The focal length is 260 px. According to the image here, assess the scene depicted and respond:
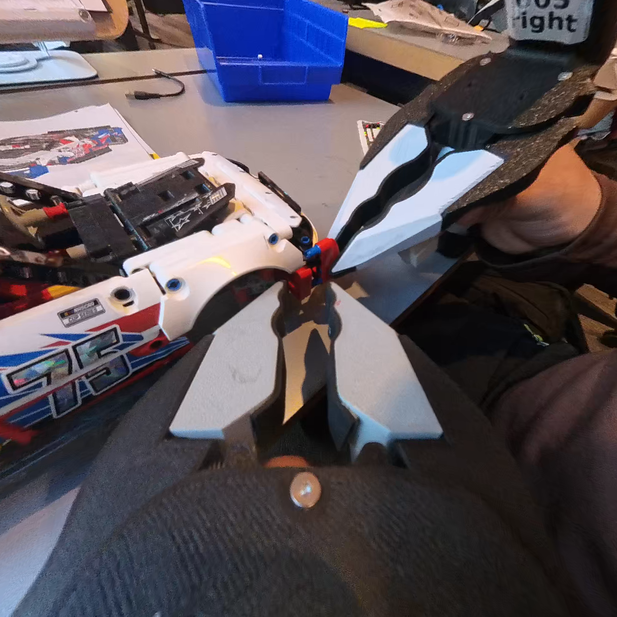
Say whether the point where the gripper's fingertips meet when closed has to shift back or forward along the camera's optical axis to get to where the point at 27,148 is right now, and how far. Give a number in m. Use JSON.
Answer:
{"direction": "forward", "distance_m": 0.121}

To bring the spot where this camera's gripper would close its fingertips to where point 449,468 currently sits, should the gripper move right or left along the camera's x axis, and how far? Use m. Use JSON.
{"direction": "right", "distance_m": 0.031}

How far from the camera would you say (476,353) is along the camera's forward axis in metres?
0.291

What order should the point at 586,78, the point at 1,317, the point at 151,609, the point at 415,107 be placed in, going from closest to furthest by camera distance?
the point at 151,609 → the point at 1,317 → the point at 586,78 → the point at 415,107

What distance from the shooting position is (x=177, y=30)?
9.670 feet

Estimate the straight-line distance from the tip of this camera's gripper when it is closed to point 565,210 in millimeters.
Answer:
181

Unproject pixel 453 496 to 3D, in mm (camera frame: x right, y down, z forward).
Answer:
(28, 36, 49)

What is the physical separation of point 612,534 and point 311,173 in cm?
35.6

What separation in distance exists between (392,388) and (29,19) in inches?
22.88

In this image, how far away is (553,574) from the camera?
0.141 ft

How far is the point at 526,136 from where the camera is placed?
130mm

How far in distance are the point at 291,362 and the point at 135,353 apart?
0.085 metres

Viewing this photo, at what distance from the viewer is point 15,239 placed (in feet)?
0.339

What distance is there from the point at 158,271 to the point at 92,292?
0.022 metres

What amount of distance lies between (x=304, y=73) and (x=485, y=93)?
38.1 cm

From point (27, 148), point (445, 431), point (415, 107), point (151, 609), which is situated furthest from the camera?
point (27, 148)

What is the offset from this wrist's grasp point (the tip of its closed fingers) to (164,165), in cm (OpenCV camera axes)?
(-8.6, -7.0, 0.3)

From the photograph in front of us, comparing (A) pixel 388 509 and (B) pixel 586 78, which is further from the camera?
(B) pixel 586 78

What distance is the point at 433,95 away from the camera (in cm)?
15.7

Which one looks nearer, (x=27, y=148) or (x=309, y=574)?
(x=309, y=574)

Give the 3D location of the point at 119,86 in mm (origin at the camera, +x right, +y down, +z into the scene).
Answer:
(-300, -352, 410)

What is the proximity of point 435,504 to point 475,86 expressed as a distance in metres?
0.205

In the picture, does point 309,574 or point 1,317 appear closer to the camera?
point 309,574

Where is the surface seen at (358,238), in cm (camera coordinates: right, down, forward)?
(2.8, -3.9, 14.6)

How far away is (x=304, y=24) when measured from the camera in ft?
1.598

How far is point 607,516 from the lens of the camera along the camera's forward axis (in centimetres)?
12.8

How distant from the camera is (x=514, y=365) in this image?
10.89 inches
